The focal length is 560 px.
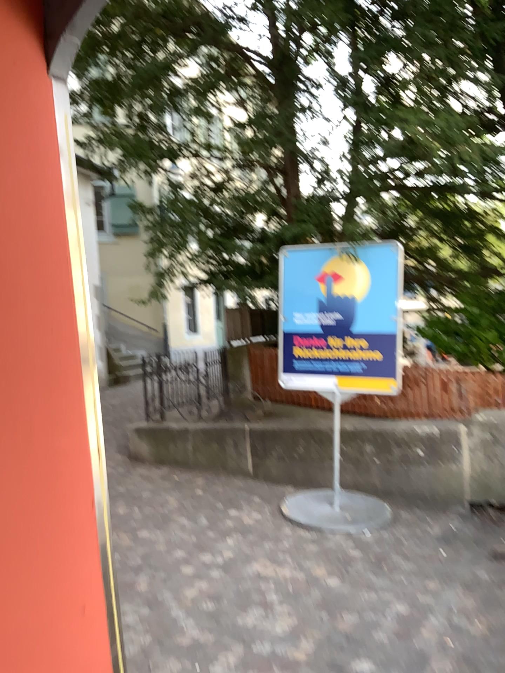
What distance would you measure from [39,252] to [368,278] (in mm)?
4020

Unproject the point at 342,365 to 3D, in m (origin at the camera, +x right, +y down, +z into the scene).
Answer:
(0.75, 0.26, 4.76)

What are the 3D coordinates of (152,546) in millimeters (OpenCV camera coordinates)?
(-743, 1564, 4156)

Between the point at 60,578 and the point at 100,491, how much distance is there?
0.14 metres

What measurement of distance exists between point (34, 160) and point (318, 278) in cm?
403

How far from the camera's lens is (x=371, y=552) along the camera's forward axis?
4035 mm

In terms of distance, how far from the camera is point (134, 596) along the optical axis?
3393 mm

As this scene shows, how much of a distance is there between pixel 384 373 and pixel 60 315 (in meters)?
4.04

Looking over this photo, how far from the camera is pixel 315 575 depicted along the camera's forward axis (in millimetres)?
3637

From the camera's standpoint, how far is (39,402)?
0.88m

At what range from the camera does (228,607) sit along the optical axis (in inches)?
127

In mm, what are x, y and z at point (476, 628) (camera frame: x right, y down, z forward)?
(1138, 1503, 2887)

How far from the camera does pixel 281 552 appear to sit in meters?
4.04

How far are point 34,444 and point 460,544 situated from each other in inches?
157

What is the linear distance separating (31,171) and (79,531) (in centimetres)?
59

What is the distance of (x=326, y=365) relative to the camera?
4820 mm

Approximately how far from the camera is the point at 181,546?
4.14 metres

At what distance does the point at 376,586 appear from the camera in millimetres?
3449
